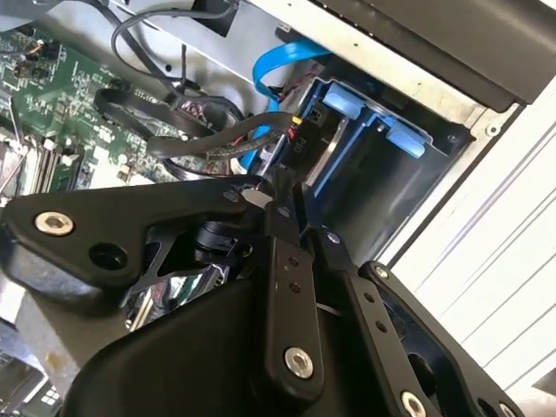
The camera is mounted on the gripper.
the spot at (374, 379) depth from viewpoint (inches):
2.8
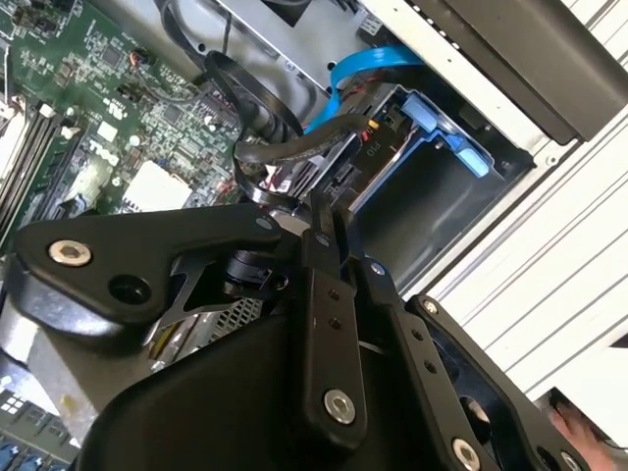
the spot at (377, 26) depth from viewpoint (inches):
6.7
